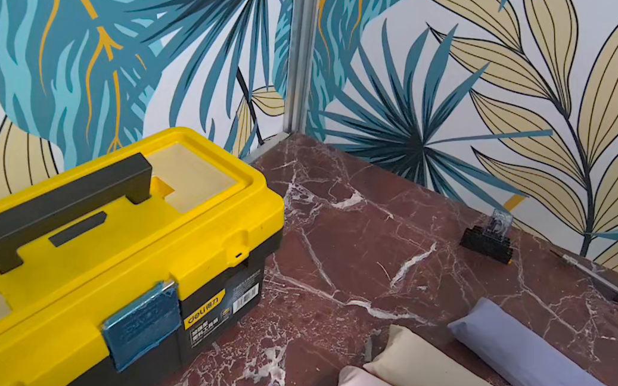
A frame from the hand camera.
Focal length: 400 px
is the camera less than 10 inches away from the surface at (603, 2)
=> no
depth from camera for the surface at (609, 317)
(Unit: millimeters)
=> about 573 millimeters
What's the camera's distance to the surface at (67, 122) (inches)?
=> about 17.8 inches
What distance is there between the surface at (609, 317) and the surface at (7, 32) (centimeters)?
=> about 78.8 centimeters
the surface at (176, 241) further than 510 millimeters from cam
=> no
